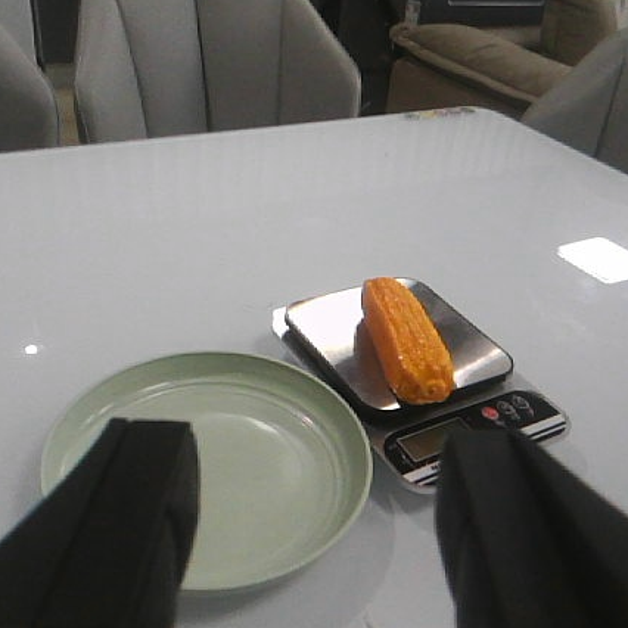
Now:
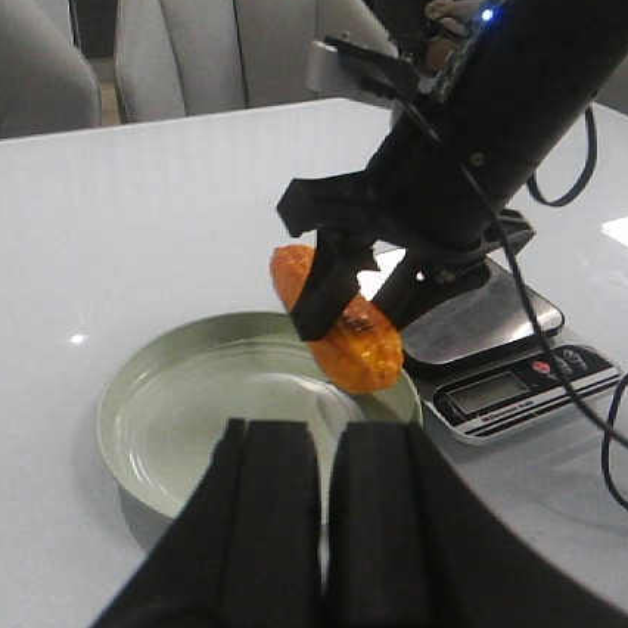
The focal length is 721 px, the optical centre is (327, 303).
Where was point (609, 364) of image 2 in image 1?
[556, 411]
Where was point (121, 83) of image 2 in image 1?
[80, 100]
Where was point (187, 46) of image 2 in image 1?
[151, 64]
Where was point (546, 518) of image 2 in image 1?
hidden
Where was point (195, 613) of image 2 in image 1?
on the gripper
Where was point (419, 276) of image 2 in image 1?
moved
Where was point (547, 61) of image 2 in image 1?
moved
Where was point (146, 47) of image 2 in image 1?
[108, 65]
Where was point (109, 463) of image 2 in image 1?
hidden
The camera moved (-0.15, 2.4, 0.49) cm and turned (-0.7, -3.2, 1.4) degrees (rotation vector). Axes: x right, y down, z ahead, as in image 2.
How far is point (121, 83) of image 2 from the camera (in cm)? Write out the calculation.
In image 1: (80, 100)
Lens distortion: small
Corrected for the turn = (80, 100) rotated by (0.7, 3.2, -1.4) degrees = (119, 100)
Shift in y = 100 - 83 = 17 px
Pixels from centre = 100 - 303 = -203 px
Depth = (focal length * move down - pixels from centre * move ahead) / shift = (721 * 2.4 - (-203) * 0.49) / 17 = (1730.4 - (-99.47)) / 17 = 1829.87 / 17 = 107.6 cm
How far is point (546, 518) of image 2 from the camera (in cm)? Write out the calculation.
In image 1: hidden, so can't triangulate
Depth by eye ~ 42.2 cm
